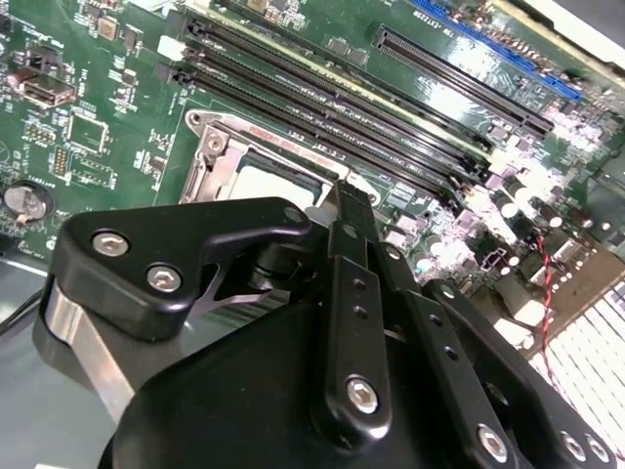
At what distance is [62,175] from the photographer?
195mm

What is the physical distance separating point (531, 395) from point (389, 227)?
125 millimetres

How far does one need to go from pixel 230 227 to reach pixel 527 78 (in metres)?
0.152

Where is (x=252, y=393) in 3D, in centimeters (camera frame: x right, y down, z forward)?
(-1.0, 2.7, 6.4)

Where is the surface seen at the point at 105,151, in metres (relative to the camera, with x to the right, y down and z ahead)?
(-0.101, -0.040, 0.188)

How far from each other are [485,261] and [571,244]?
4.3cm

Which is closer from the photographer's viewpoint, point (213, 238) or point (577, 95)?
point (213, 238)

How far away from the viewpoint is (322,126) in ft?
0.586

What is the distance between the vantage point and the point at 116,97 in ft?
0.572

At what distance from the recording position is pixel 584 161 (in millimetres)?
190

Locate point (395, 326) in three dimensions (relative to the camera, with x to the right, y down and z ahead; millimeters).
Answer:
(21, 24, 98)

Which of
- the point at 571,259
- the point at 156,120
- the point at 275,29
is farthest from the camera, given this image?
the point at 571,259

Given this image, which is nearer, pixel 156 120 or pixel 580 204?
pixel 156 120

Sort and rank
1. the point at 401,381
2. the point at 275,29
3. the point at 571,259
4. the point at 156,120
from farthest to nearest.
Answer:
the point at 571,259, the point at 156,120, the point at 275,29, the point at 401,381

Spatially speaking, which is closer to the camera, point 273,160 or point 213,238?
point 213,238

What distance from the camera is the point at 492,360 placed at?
100mm

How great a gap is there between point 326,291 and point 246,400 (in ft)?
0.111

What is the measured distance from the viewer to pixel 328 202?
0.156 metres

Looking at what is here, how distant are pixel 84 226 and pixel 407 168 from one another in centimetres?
15.1

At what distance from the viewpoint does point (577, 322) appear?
19.5 cm

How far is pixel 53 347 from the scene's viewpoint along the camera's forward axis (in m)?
0.078

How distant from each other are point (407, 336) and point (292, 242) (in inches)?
1.62

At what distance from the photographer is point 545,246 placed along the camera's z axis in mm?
211
